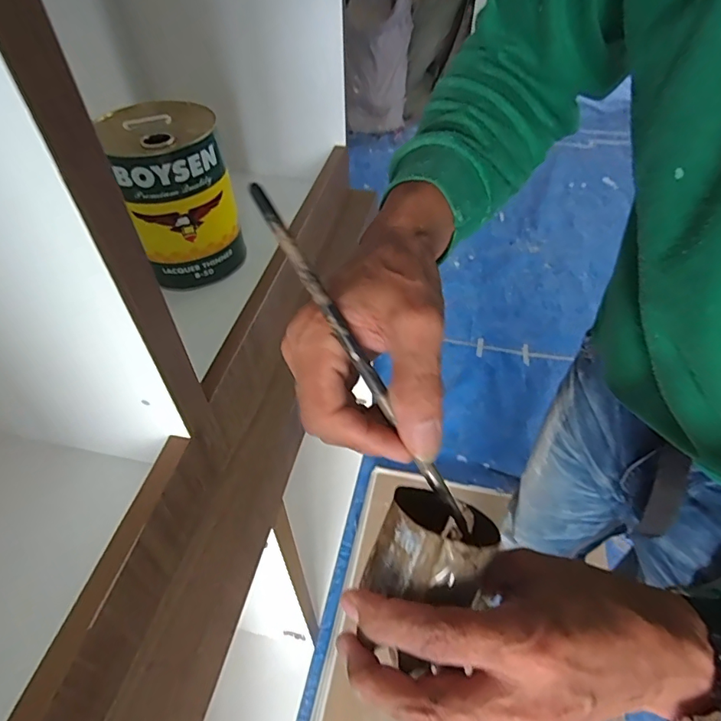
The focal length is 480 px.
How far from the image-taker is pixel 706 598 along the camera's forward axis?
9.68 inches

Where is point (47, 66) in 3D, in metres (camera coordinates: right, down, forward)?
(-0.153, -0.144, 0.235)

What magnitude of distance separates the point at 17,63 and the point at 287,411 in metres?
0.437

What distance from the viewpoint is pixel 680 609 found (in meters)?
0.242

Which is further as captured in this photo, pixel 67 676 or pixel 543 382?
pixel 543 382

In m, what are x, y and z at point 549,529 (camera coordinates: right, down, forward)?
(0.279, 0.250, 0.710)

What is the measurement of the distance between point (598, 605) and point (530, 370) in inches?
59.92

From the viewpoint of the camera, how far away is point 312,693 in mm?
1047

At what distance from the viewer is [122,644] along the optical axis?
0.392 meters

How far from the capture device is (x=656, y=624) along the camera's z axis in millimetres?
228

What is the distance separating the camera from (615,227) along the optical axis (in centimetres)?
215.4

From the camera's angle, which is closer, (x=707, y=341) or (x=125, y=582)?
(x=707, y=341)

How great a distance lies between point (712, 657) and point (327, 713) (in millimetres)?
1031

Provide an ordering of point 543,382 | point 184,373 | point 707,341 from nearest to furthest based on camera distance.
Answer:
point 707,341 → point 184,373 → point 543,382

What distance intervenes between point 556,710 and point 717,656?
85mm

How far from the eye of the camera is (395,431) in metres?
0.234

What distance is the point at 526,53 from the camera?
31.8 centimetres

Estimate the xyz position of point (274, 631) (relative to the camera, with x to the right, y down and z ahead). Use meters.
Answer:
(-0.190, 0.598, 1.056)

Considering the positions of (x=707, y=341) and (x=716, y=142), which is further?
(x=707, y=341)

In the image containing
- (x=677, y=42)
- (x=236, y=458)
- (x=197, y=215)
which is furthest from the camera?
(x=197, y=215)

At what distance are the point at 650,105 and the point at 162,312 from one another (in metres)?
0.367

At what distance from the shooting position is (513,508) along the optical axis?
0.815 m

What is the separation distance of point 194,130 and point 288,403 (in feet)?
1.216
